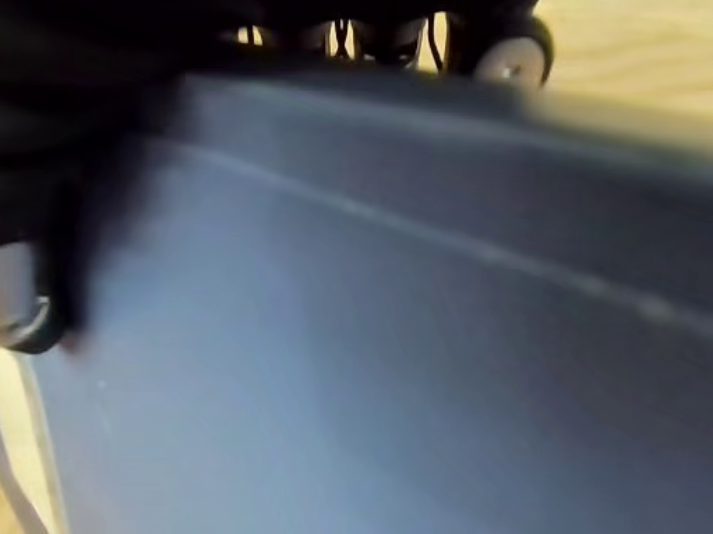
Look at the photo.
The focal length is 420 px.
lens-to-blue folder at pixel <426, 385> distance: 2.3 in.
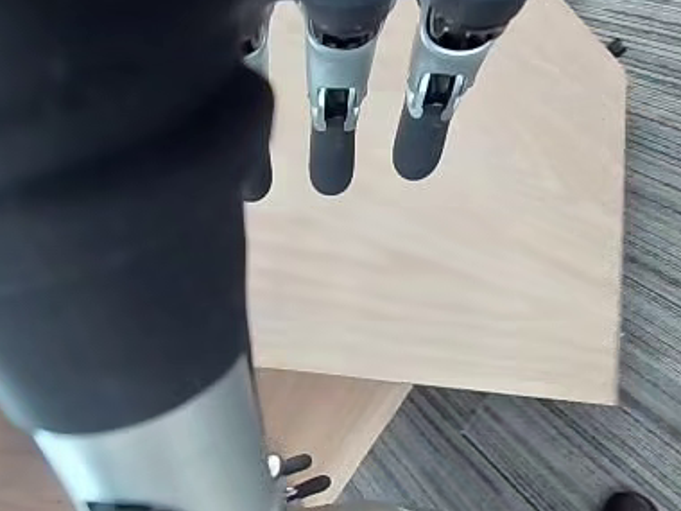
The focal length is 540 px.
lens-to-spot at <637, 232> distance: 30.1 in.
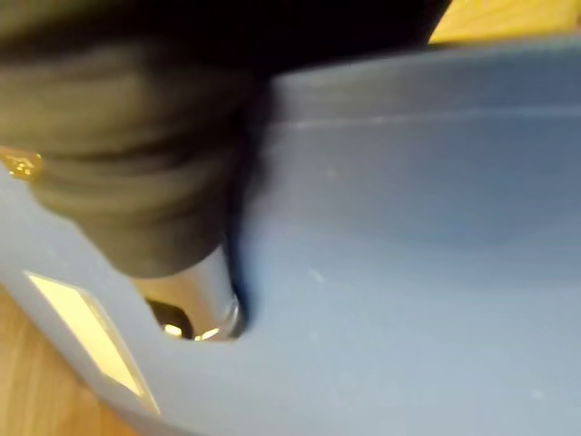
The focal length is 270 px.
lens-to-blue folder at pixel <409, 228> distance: 2.4 in.
